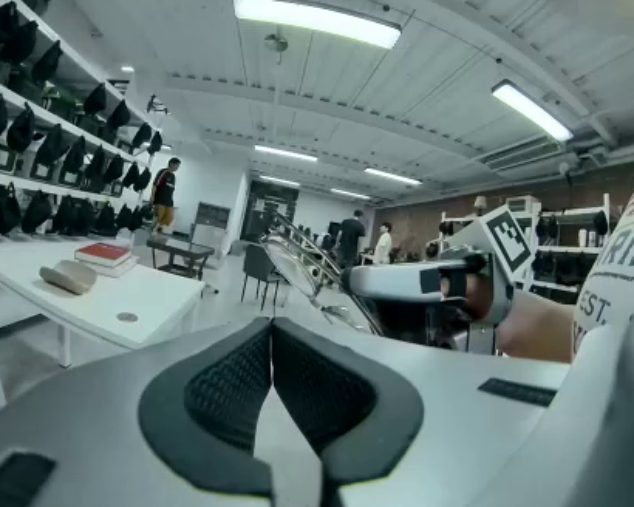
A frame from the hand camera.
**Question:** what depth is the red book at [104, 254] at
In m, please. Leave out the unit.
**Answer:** 0.68

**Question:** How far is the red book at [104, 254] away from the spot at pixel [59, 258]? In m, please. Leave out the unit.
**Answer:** 0.21

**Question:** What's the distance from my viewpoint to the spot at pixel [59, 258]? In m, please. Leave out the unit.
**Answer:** 0.60

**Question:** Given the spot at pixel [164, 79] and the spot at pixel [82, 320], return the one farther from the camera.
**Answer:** spot at pixel [164, 79]

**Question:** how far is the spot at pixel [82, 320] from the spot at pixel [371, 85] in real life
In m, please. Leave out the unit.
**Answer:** 3.04

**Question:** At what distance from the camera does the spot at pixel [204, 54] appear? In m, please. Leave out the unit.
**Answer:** 1.82

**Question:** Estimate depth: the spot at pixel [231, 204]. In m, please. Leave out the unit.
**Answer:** 4.39

